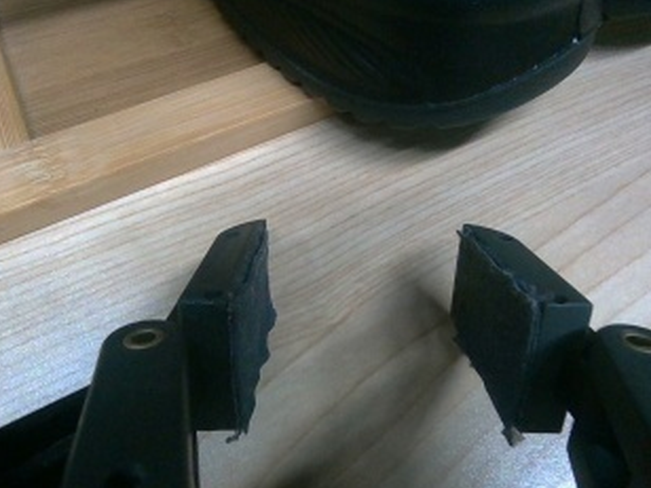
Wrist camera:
point (132, 98) depth from viewpoint - 5 in.
depth excess of point (584, 256) over point (335, 463) - 1 in.
point (341, 313) depth value - 4 in.
distance camera to point (246, 413) - 3 in.
point (501, 163) distance to camera - 5 in.
point (389, 172) z distance from camera - 5 in.
